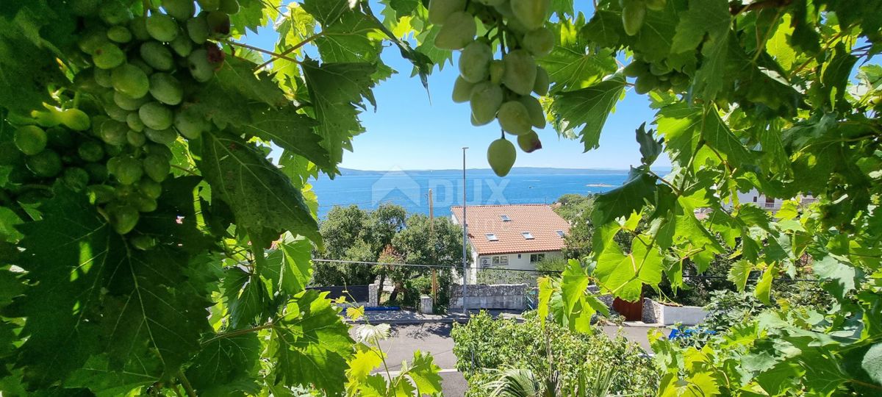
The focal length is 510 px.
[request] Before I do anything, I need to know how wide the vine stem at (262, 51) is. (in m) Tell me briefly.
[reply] Best guess: 0.004 m.
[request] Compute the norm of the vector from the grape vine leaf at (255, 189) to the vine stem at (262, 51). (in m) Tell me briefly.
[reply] Estimated: 0.150 m.
